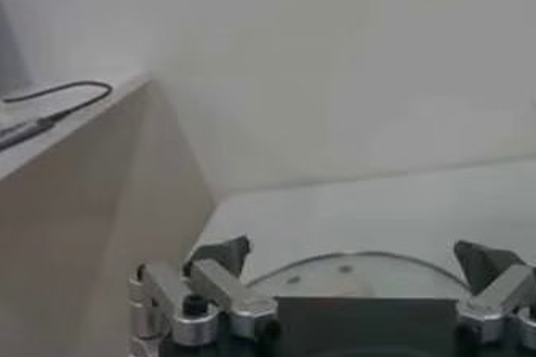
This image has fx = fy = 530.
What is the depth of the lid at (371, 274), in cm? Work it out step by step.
Real size ≈ 19.6 cm
Opposite edges: (271, 273), (455, 276)
Size in the image = √((455 - 271)² + (276 - 273)²) = 184 px
Distance = focal length · real size / size in the image = 530 · 19.6 / 184 = 56.5 cm
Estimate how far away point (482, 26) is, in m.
0.69
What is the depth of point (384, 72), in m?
0.72
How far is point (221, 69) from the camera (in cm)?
75.1
